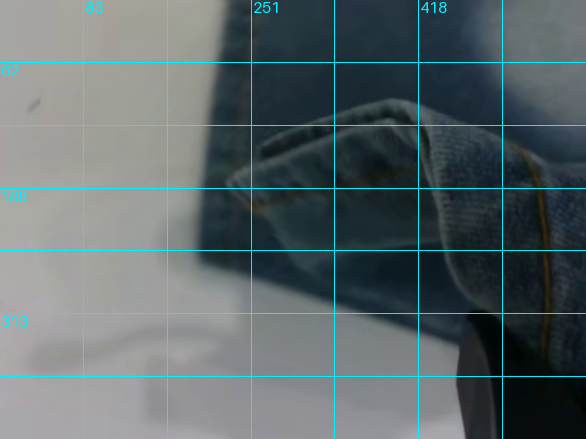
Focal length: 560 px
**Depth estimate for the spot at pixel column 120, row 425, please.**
About 22.3 cm.

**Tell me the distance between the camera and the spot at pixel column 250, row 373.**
Estimated at 23.3 cm.

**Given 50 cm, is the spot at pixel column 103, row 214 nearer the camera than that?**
yes

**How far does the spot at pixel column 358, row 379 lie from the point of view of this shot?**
About 23.8 cm.

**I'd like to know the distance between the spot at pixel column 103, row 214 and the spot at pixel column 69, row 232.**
~1.5 cm

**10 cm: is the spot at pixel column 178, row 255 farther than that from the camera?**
yes

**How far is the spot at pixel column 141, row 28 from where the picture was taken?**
25.8 cm from the camera.

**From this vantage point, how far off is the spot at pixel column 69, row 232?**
Around 23.6 cm.

